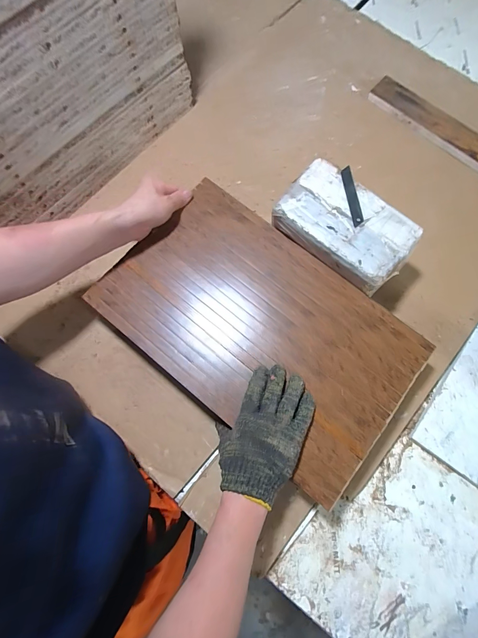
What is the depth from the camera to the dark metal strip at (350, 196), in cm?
45.5
